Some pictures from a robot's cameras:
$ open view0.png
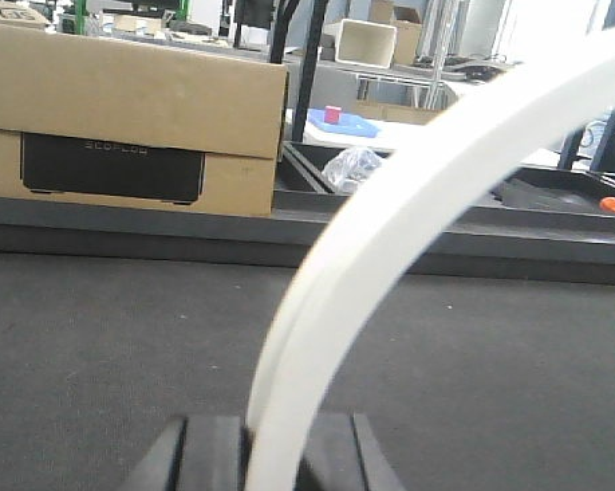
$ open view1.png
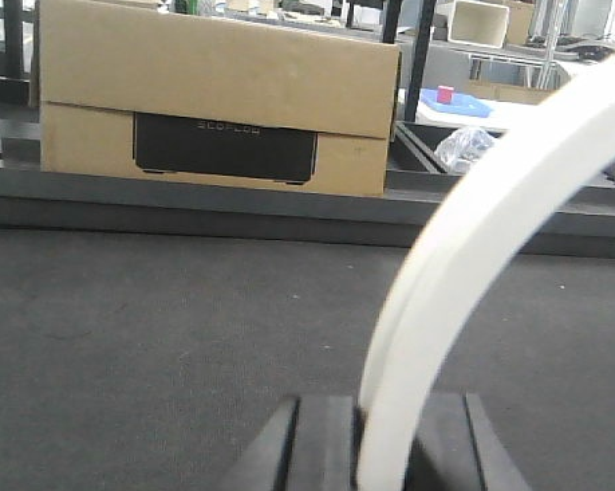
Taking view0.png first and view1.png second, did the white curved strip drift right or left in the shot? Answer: Right
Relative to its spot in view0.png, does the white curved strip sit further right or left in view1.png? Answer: Right
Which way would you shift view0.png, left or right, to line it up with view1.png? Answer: Right
